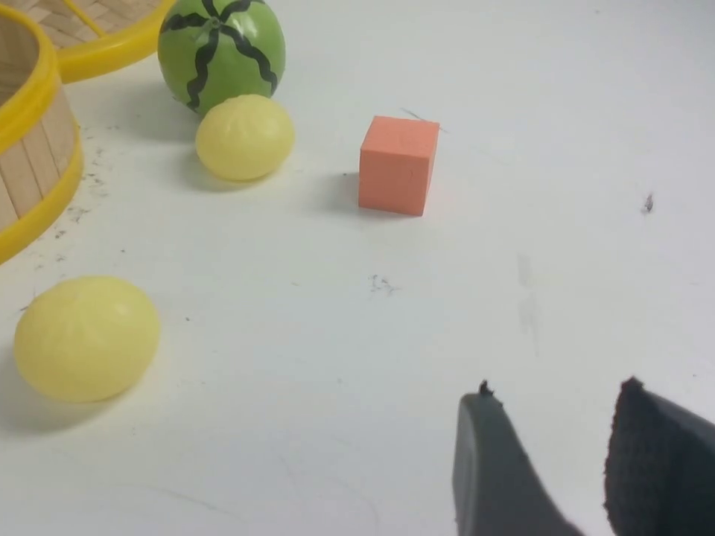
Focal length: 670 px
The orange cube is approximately 3.5 cm in width.
